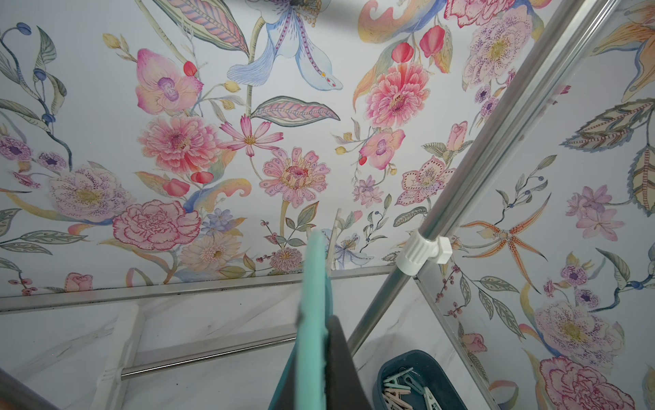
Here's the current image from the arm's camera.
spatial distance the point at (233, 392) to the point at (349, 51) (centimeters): 60.2
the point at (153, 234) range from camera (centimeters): 48.0
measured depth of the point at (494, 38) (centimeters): 42.1
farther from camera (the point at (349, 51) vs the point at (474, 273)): point at (474, 273)
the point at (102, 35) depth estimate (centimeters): 28.7
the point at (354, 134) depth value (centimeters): 47.0
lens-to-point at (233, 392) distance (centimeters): 42.7
